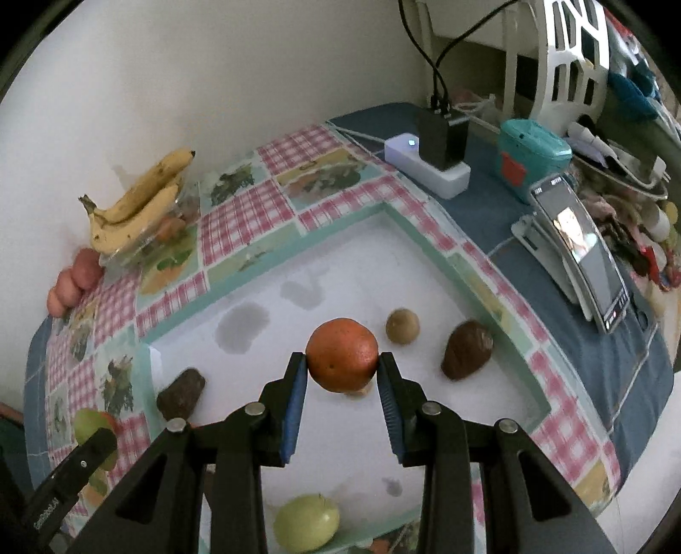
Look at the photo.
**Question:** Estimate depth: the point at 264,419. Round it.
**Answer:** About 7 cm

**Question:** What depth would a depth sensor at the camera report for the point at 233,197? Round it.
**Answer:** About 35 cm

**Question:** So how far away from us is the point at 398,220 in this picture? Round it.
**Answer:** About 23 cm

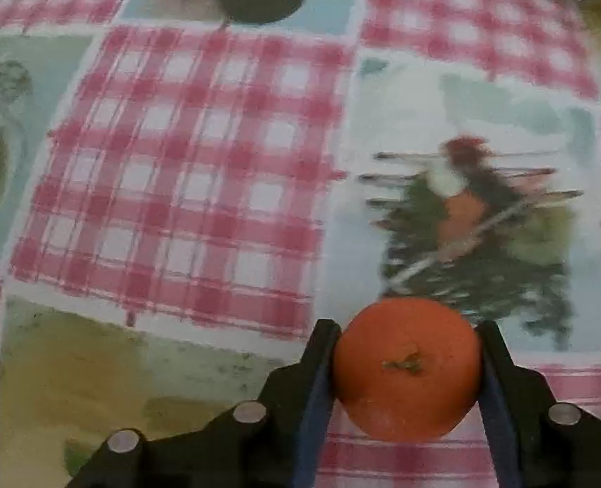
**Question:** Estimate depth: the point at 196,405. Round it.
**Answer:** About 13 cm

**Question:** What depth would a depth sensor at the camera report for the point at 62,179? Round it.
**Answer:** About 16 cm

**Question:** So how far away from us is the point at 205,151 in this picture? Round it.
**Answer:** About 16 cm

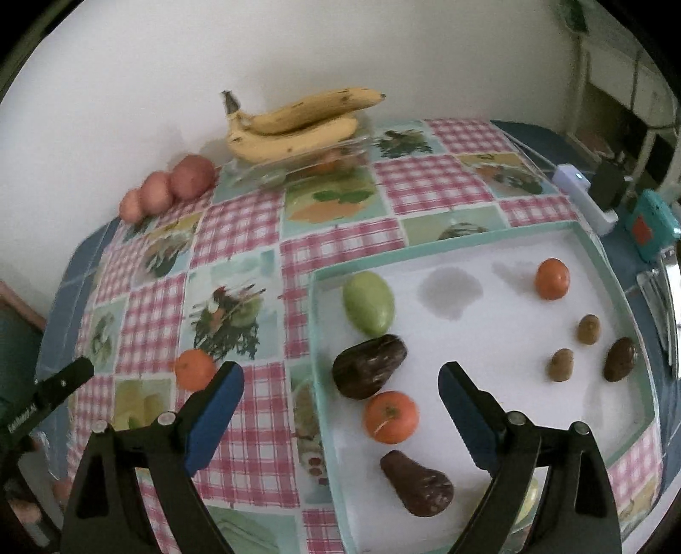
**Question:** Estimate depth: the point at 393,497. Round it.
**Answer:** About 14 cm

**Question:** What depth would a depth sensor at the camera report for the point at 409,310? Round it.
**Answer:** About 21 cm

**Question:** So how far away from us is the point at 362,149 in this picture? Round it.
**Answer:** About 28 cm

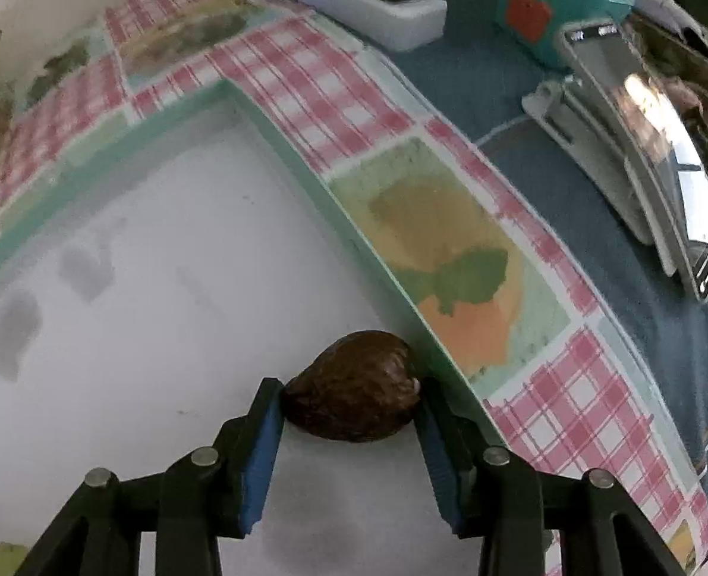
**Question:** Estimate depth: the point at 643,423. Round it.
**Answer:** About 12 cm

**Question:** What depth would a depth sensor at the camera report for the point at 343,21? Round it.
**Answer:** About 20 cm

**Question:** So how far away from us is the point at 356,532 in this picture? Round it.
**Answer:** About 11 cm

